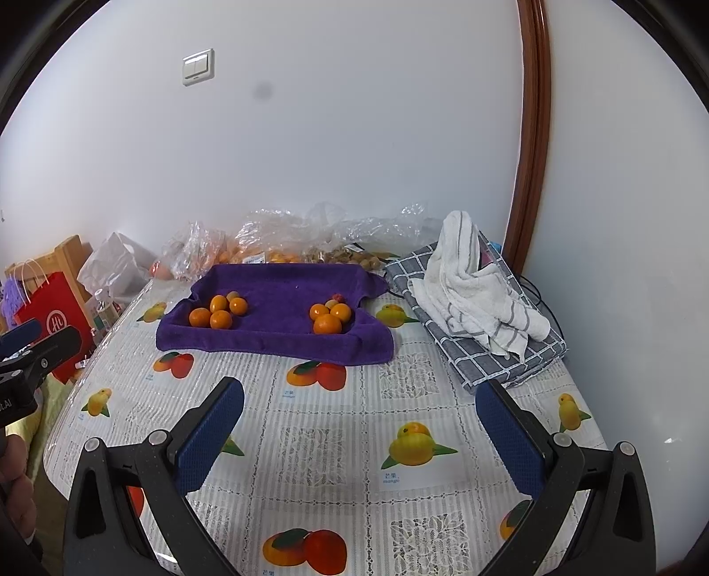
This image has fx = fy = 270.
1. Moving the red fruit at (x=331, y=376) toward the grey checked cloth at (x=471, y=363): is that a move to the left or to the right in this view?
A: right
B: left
A: right
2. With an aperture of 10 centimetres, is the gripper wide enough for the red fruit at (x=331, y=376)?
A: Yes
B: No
A: Yes
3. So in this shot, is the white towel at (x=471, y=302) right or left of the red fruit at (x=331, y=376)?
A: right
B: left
A: right
